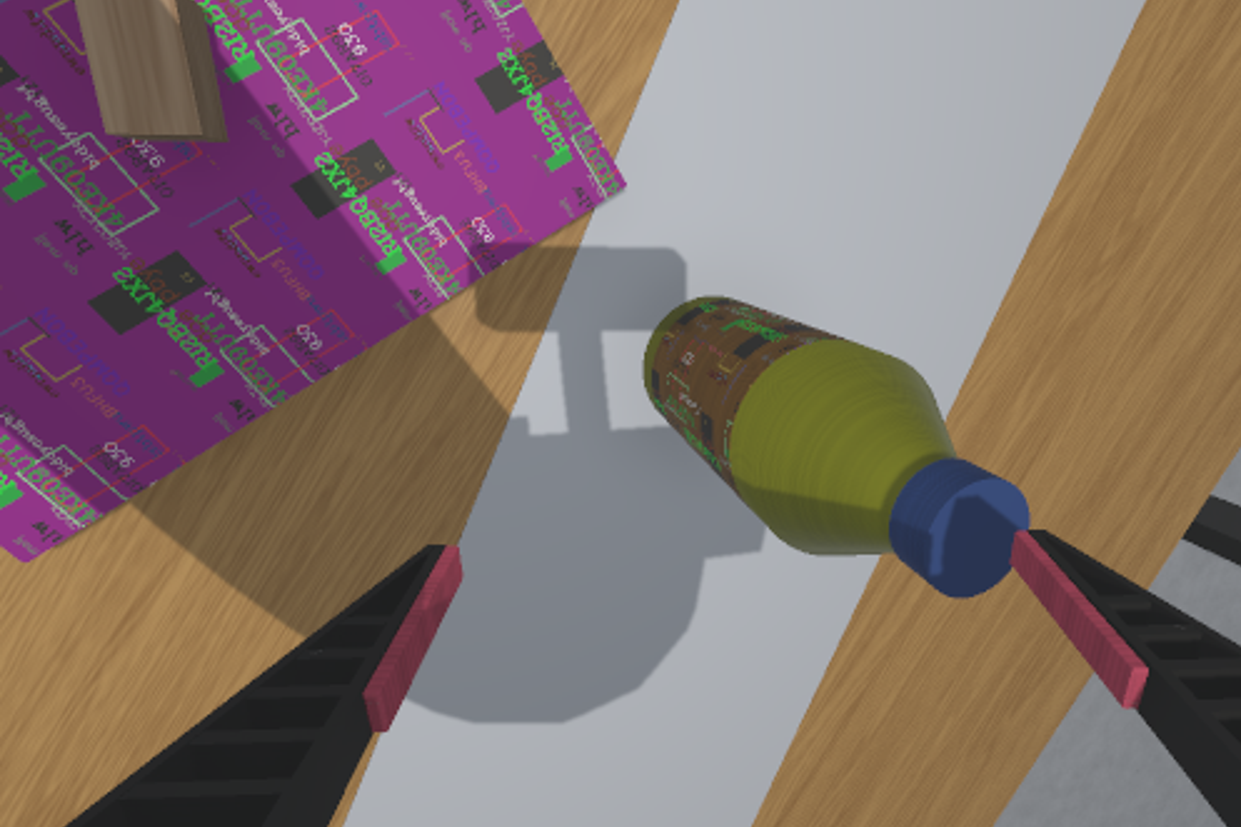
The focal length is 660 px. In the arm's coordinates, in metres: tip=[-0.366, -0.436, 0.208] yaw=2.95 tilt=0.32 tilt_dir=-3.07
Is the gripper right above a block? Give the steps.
Block: at (151, 61)
Going straight down, the gripper lands at: (576, 350)
Gap right in the picture ≈ -0.121 m
Gap up in the picture ≈ 0.102 m
Picture right, in the arm's axes = (cos(yaw), sin(yaw)) = (cos(2.95), sin(2.95)) = (-0.982, 0.190)
Picture up, in the arm's axes = (-sin(yaw), cos(yaw)) = (-0.190, -0.982)
Move = gap right × picture right + gap up × picture up = -0.121 × (-0.982, 0.190) + 0.102 × (-0.190, -0.982) = (0.099, -0.123) m
Goal = tip + move = (-0.366, -0.436) + (0.099, -0.123) = (-0.267, -0.559) m
Distance to move = √(0.099² + (-0.123)²) = 0.158 m
Lined up (within 0.02 m)? 0.158 ≥ 0.02, so no
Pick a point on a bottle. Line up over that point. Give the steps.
Bottle: at (830, 443)
Going straight down, the gripper lands at: (576, 350)
Gap right in the picture ≈ 0.044 m
Gap up in the picture ≈ 0.000 m
Picture right, in the arm's axes = (cos(yaw), sin(yaw)) = (cos(2.95), sin(2.95)) = (-0.982, 0.190)
Picture up, in the arm's axes = (-sin(yaw), cos(yaw)) = (-0.190, -0.982)
Move = gap right × picture right + gap up × picture up = 0.044 × (-0.982, 0.190) + 0.000 × (-0.190, -0.982) = (-0.043, 0.008) m
Goal = tip + move = (-0.366, -0.436) + (-0.043, 0.008) = (-0.409, -0.428) m
Distance to move = √((-0.043)² + 0.008²) = 0.044 m
Lined up before the move (within 0.02 m)? 0.044 ≥ 0.02, so no
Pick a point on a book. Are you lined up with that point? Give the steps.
Book: at (323, 98)
Going straight down, the gripper lands at: (576, 350)
Gap right in the picture ≈ -0.082 m
Gap up in the picture ≈ 0.097 m
Picture right, in the arm's axes = (cos(yaw), sin(yaw)) = (cos(2.95), sin(2.95)) = (-0.982, 0.190)
Picture up, in the arm's axes = (-sin(yaw), cos(yaw)) = (-0.190, -0.982)
Move = gap right × picture right + gap up × picture up = -0.082 × (-0.982, 0.190) + 0.097 × (-0.190, -0.982) = (0.062, -0.111) m
Goal = tip + move = (-0.366, -0.436) + (0.062, -0.111) = (-0.304, -0.547) m
Distance to move = √(0.062² + (-0.111)²) = 0.127 m
Lined up (within 0.02 m)? 0.127 ≥ 0.02, so no
